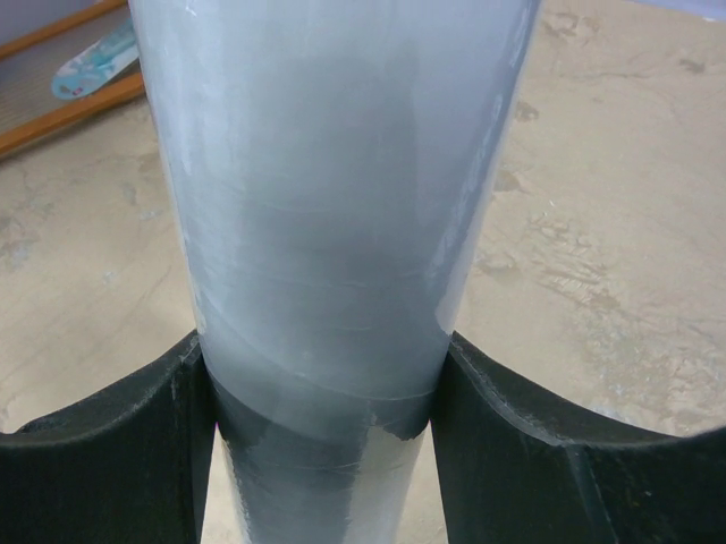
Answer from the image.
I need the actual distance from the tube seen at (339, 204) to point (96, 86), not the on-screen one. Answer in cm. 57.8
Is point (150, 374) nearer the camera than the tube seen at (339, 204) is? no
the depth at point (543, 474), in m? 0.067
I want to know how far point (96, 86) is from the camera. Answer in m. 0.529
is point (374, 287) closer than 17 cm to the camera yes
